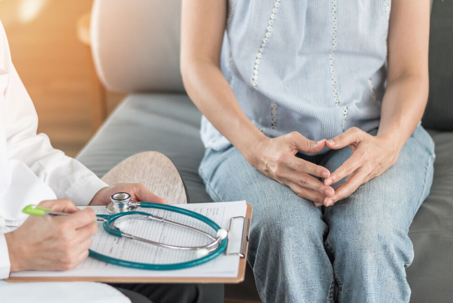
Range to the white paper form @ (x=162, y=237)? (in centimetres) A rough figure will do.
around 96 cm

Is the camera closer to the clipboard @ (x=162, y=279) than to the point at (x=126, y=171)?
yep

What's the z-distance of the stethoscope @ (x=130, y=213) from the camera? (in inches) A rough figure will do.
around 39 in

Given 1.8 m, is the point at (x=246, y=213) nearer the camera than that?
yep

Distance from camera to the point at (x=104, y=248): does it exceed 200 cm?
nope

